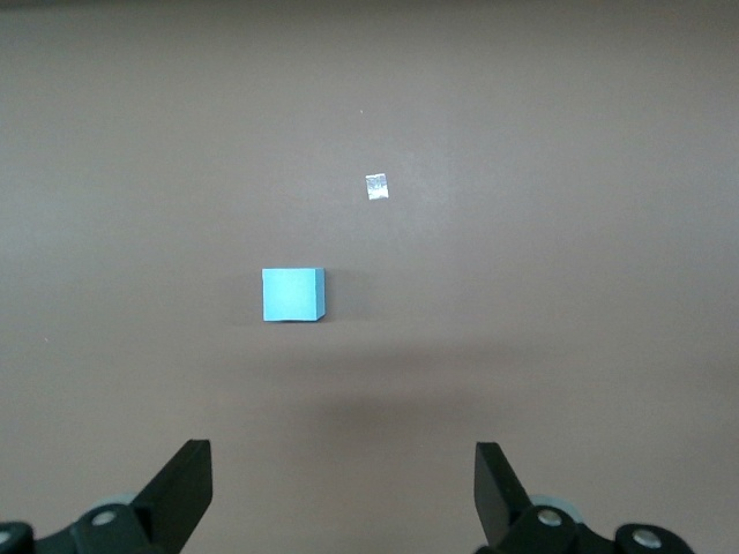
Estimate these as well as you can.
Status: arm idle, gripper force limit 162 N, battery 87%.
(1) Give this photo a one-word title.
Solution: Block
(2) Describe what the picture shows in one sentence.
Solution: A light blue block and a small shiny silver square rest on a plain grey-brown surface, with two black gripper fingers at the bottom edge.
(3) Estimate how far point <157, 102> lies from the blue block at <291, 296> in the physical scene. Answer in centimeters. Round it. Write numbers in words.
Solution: Thirty centimetres.
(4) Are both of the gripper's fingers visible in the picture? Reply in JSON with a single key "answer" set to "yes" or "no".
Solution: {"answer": "yes"}
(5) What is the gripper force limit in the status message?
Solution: The gripper force limit is 162 N.
